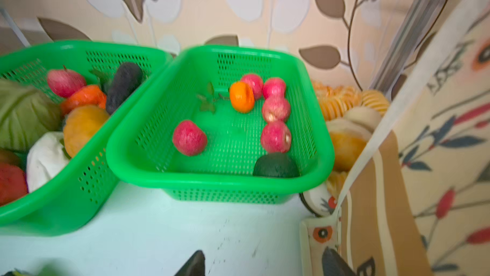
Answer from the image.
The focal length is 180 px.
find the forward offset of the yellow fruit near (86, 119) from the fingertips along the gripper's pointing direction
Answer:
roughly 181 mm
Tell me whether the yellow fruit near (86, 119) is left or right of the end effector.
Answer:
left
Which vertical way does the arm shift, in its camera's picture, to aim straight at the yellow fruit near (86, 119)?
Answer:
up
